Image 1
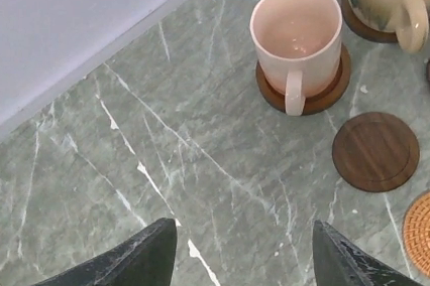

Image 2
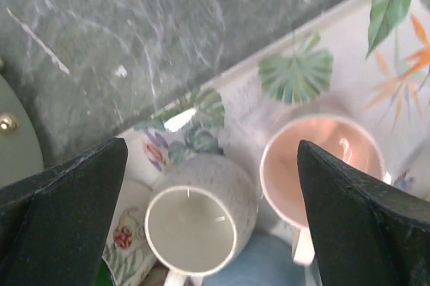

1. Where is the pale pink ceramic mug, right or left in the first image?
right
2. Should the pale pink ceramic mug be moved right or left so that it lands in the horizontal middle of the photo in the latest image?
left
